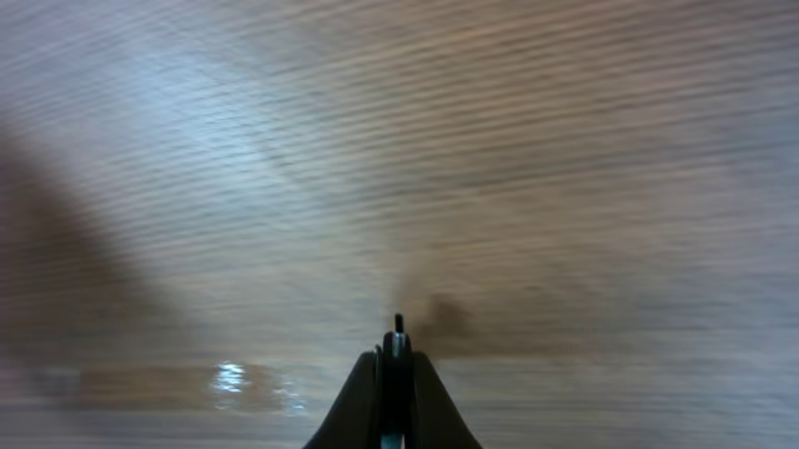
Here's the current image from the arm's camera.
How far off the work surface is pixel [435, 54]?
about 0.0 centimetres
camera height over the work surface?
about 9.1 centimetres
